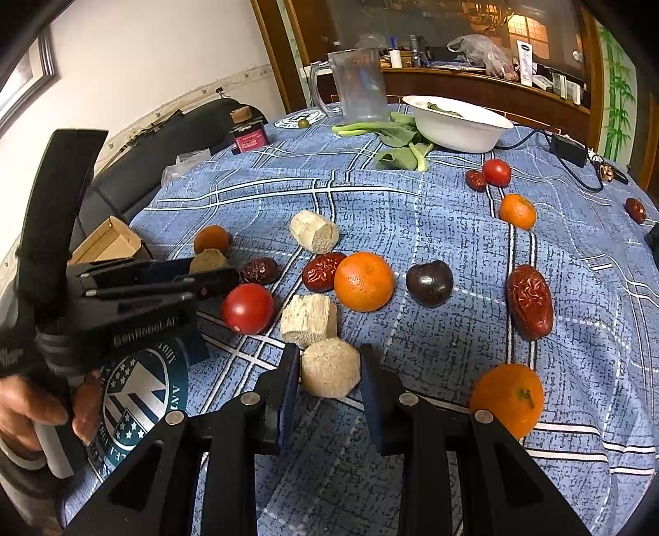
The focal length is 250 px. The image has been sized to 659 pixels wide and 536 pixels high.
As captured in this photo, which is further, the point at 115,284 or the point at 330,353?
the point at 115,284

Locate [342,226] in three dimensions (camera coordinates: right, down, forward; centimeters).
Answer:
(1.4, -4.7, 20.2)

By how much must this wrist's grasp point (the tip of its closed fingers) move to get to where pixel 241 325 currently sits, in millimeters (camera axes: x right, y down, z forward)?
(-49, -13, 8)

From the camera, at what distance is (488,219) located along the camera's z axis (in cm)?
13.8

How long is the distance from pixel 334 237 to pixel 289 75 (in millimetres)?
1470

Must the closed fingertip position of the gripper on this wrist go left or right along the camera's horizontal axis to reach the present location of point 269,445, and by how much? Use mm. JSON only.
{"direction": "left", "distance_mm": 18}

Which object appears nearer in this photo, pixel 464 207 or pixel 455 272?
pixel 455 272

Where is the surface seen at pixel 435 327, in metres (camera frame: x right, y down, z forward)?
(0.061, 0.024, 0.130)

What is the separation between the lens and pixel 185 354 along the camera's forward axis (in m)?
0.151

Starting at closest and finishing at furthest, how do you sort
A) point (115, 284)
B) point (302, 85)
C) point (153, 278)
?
point (115, 284)
point (153, 278)
point (302, 85)

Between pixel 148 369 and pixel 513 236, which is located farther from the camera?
pixel 148 369

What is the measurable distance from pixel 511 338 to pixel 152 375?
0.775 ft

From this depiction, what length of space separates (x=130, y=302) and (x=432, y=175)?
0.261m

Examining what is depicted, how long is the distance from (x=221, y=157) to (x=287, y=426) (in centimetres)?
47.9

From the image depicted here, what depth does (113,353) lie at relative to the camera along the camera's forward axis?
0.073 metres

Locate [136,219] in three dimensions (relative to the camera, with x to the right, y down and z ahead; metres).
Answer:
(-0.322, -0.110, 0.331)

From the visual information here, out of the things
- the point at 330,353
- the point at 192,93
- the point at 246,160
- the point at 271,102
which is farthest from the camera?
the point at 271,102

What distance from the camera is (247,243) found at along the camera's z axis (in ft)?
0.703

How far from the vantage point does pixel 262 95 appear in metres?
1.231

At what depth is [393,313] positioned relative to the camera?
0.461 ft

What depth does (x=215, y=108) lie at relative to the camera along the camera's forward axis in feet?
3.123

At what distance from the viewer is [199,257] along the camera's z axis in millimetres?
176

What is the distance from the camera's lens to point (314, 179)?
0.675 feet

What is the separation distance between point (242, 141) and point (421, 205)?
0.355 meters

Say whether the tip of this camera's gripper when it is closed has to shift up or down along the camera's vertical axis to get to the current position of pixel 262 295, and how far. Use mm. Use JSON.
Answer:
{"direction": "up", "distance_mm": 30}

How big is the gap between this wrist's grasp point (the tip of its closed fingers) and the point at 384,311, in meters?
0.041

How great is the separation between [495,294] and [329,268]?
10.7 cm
